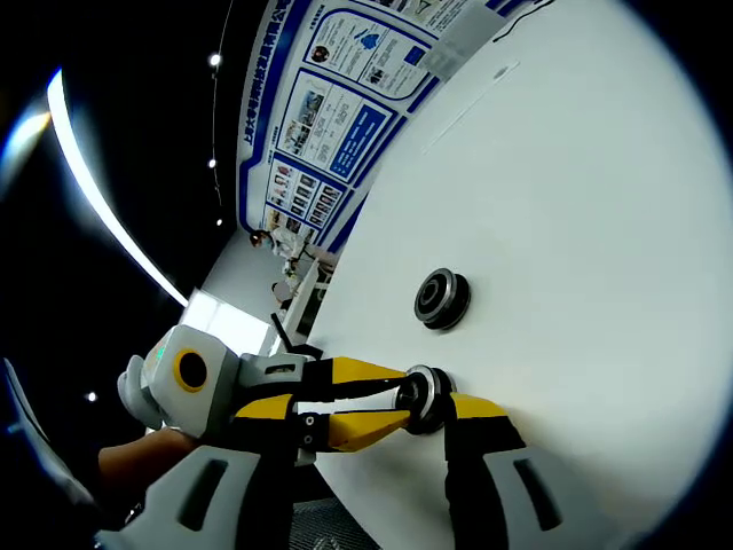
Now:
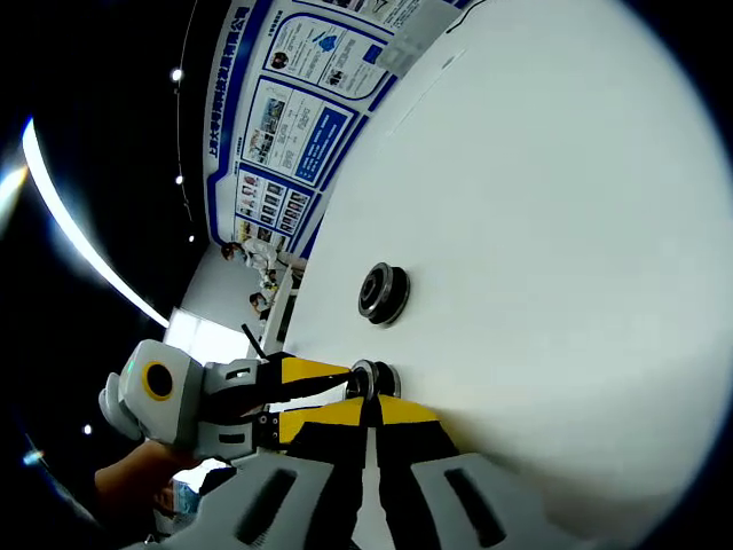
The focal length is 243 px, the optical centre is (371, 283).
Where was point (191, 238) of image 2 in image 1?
[219, 222]
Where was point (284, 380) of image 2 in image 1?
[335, 381]
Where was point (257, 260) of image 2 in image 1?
[284, 250]
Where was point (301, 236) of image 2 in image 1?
[330, 230]
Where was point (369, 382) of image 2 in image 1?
[429, 387]
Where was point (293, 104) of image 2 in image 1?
[332, 99]
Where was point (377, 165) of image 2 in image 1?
[425, 168]
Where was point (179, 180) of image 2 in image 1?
[211, 163]
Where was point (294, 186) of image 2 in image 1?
[328, 180]
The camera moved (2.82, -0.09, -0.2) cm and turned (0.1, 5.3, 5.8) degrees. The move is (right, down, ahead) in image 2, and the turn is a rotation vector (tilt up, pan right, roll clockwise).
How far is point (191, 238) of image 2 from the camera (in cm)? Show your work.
Same point in image 1: (219, 222)
Lens distortion: too large to triangulate
Depth ≈ 318.6 cm
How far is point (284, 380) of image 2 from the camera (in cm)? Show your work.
Same point in image 1: (335, 381)
Lens distortion: too large to triangulate
Depth ≈ 14.1 cm
